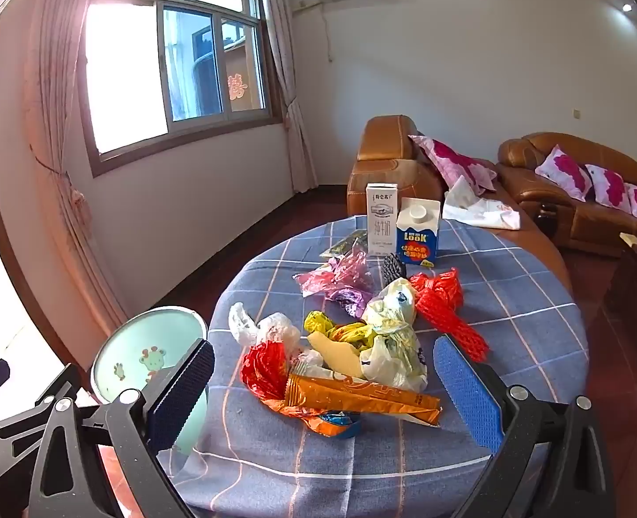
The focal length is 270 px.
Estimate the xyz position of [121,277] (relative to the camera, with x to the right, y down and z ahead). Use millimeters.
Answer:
(-973, 86, 1088)

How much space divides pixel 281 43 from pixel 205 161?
1432mm

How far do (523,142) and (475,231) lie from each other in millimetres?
2156

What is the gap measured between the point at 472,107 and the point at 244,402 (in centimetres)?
279.4

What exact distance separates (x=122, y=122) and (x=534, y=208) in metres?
2.497

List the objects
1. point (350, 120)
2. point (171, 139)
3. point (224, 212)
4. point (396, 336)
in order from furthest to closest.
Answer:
point (350, 120)
point (224, 212)
point (171, 139)
point (396, 336)

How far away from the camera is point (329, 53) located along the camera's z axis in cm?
213.4

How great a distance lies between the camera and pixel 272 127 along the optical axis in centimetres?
222.3

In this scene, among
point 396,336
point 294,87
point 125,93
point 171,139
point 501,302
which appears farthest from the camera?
point 294,87

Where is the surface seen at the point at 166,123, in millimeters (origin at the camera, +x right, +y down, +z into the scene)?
(-893, -797, 1276)

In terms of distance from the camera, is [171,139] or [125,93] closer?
[125,93]

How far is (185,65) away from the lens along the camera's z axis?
129.2 cm

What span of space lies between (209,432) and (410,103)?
2731 millimetres

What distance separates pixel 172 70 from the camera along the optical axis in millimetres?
1214

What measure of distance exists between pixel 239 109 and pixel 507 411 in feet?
7.821

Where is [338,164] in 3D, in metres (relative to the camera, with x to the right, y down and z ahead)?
(0.205, -0.978, 2.691)

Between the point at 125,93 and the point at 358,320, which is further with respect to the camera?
the point at 125,93

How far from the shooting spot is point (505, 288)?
0.360 metres

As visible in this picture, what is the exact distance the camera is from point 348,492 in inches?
6.23

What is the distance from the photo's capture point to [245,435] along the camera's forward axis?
0.220 meters

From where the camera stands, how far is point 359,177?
1.269m

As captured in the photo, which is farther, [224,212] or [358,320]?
[224,212]

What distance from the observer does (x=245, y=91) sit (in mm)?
1970
